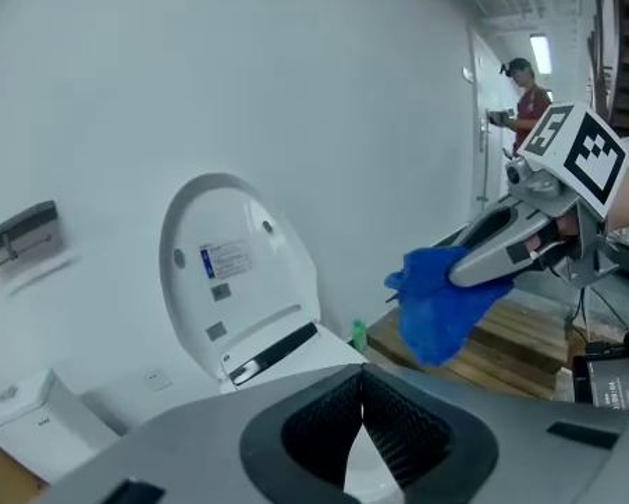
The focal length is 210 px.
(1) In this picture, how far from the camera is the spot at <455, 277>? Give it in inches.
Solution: 6.5 in or so.
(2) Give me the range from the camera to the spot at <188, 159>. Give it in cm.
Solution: About 58.2 cm from the camera.
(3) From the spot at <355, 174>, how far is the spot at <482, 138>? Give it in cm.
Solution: About 172.7 cm apart.
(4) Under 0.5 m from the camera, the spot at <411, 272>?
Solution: Yes.
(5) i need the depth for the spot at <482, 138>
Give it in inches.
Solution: About 59.0 in.
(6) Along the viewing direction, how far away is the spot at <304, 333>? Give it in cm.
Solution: Maybe 66.4 cm.
